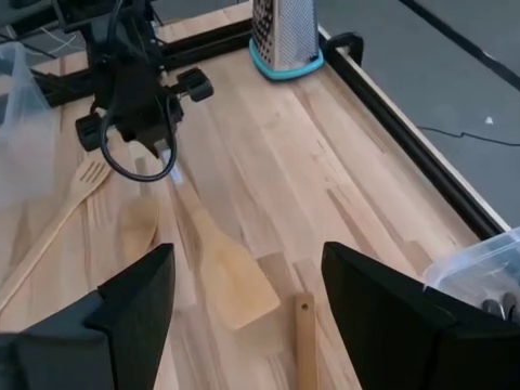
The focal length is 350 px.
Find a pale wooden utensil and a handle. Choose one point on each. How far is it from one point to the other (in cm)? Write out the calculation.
Pale wooden utensil: pixel (139, 220), depth ≈ 53.4 cm
Handle: pixel (15, 280), depth ≈ 49.9 cm
Gap in the image plane ≈ 19.0 cm
Depth gap = 53.4 - 49.9 = 3.5 cm
Straight-line distance = sqrt(gap in the image plane^2 + depth gap^2) = sqrt(19.0^2 + 3.5^2) = 19.3 cm
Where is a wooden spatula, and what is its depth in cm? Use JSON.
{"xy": [242, 296], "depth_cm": 44.1}
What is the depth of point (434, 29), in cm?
217.9
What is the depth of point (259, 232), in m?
0.493
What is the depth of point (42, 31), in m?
0.929
